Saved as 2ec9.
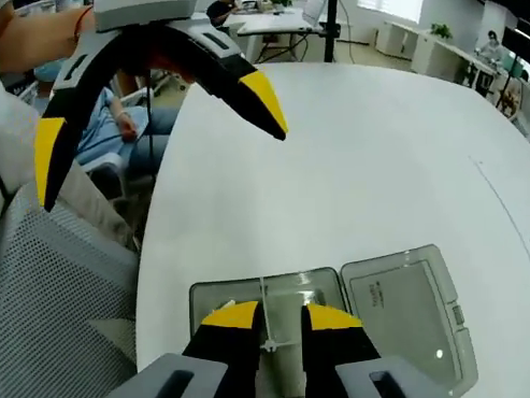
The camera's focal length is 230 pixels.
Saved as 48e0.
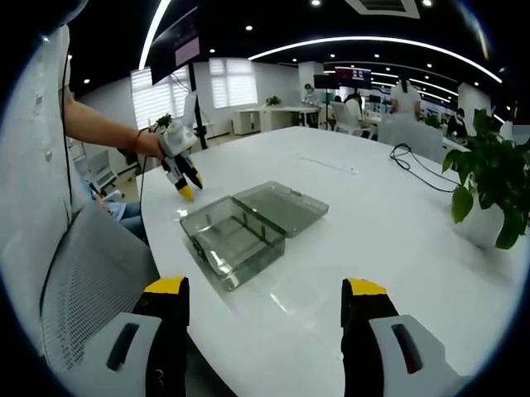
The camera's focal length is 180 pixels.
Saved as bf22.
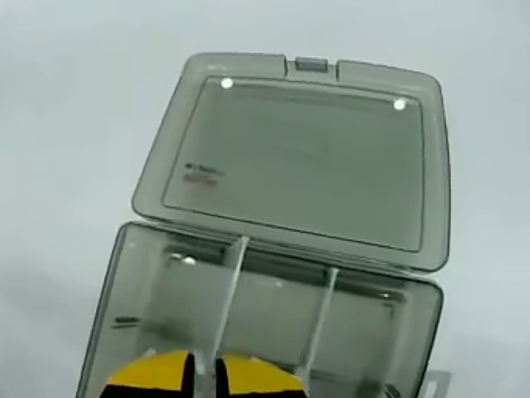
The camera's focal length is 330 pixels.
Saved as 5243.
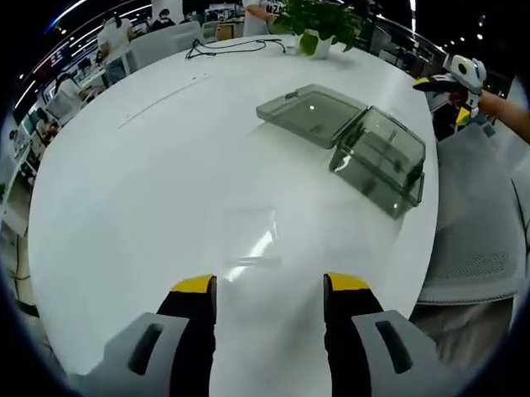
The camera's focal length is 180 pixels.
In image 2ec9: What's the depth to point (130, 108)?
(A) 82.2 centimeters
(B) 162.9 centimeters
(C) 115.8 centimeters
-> (A)
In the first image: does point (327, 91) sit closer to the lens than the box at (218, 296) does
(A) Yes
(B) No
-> (B)
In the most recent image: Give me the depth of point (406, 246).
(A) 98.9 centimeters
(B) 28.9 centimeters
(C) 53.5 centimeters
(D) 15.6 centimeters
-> (D)
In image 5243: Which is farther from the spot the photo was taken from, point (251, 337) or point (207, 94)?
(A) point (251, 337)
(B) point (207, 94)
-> (B)
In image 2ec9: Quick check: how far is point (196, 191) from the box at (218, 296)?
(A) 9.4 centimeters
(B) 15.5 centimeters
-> (B)
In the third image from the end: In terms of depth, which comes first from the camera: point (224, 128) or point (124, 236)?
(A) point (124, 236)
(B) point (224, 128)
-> (A)
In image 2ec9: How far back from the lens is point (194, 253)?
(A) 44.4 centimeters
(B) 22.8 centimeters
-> (B)
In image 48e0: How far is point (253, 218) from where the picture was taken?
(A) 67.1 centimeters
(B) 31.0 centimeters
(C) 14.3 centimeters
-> (B)
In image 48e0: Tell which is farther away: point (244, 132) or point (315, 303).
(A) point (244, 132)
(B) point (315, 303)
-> (A)
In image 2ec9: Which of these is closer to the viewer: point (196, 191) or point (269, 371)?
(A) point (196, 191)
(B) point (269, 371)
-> (B)
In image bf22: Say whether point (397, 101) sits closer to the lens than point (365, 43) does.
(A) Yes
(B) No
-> (A)
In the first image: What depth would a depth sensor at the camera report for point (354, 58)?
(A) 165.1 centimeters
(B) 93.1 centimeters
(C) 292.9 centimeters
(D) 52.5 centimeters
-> (C)
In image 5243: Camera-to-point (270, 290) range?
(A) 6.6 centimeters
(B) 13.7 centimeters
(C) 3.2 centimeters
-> (B)
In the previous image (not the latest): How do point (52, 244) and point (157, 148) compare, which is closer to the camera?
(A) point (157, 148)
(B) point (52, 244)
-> (A)
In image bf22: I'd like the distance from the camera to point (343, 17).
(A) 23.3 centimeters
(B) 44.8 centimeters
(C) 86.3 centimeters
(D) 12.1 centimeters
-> (A)
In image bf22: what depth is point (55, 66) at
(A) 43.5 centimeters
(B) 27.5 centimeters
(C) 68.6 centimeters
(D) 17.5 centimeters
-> (B)
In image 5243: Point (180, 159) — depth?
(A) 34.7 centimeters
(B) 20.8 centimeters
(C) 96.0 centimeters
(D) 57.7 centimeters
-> (B)
